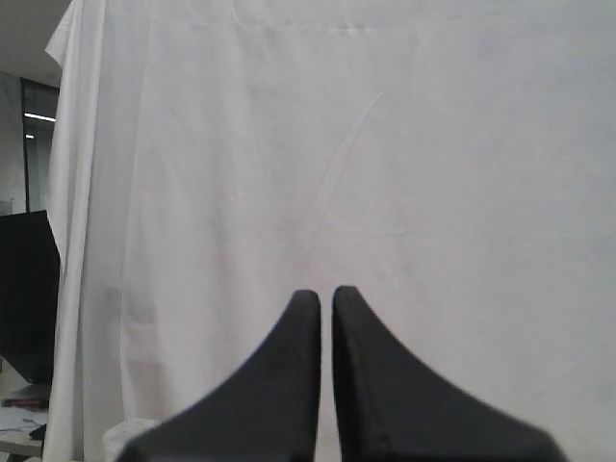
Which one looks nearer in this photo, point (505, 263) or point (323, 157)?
point (505, 263)

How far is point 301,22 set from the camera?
0.807 metres

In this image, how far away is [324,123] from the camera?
2.593 feet

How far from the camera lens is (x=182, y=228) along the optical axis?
0.873m

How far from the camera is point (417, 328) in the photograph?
0.748 m

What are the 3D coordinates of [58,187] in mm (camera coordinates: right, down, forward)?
(-469, -47, 902)

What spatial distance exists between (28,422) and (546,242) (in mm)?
1223

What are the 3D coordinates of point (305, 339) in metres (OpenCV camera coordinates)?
(0.000, 0.024, 0.090)

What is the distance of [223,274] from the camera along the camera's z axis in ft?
2.780

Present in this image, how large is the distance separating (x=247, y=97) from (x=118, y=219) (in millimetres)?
347

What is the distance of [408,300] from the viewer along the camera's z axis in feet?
2.465

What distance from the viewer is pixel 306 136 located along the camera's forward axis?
2.619ft

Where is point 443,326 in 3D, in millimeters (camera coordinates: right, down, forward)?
(210, 177, 736)

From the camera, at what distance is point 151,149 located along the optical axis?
88.7cm

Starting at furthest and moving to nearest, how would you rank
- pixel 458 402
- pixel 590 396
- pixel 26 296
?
pixel 26 296 → pixel 590 396 → pixel 458 402

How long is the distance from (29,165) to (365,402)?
3914 mm

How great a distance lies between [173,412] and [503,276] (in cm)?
63.9

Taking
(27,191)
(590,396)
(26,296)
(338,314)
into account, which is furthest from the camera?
(27,191)

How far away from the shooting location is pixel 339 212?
78.1 cm

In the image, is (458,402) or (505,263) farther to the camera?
(505,263)

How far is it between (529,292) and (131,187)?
709 mm

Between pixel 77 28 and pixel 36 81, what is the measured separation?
2.890 meters

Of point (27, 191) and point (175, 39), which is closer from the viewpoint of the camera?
point (175, 39)
